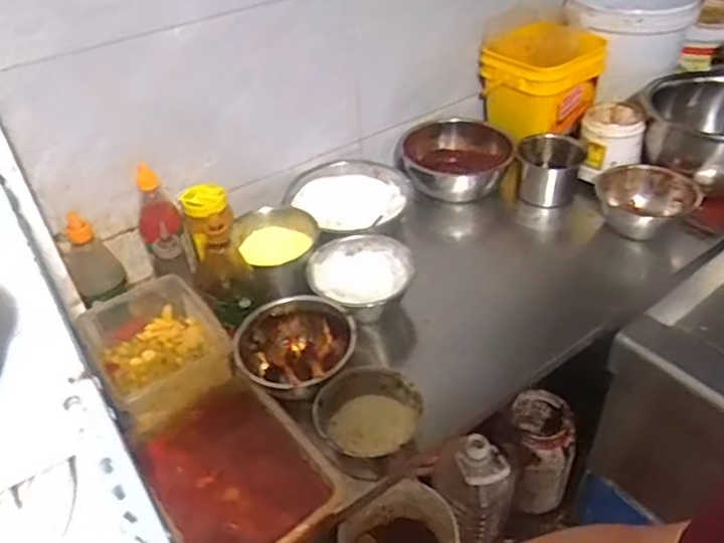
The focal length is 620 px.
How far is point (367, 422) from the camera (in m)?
0.765
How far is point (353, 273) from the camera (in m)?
0.986
